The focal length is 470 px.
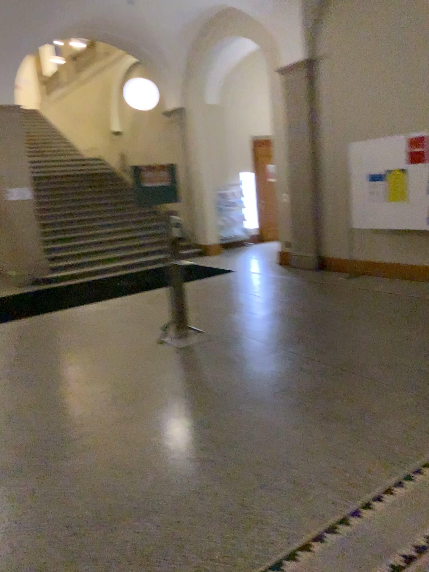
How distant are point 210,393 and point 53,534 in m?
1.59

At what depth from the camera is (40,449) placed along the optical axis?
3.01 metres

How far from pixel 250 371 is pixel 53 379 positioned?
1716 mm

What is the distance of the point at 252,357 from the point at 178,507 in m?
2.02

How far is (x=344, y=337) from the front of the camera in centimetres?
451

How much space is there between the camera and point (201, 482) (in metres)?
2.51

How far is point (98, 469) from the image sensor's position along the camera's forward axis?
2717 mm

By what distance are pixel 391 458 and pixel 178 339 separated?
265cm

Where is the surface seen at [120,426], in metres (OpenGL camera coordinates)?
(-0.63, -0.99, -3.19)

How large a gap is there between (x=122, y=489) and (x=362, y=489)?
1.23 metres

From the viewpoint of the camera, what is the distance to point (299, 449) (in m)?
2.74

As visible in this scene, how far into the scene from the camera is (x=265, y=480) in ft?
8.14

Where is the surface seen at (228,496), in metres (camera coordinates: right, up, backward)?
(0.07, -1.09, -2.38)

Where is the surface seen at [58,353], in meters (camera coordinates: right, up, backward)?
(-1.59, -0.75, -4.84)

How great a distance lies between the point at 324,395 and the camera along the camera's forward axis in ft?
11.1

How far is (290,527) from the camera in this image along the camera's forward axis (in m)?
2.14

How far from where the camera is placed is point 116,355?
15.1ft
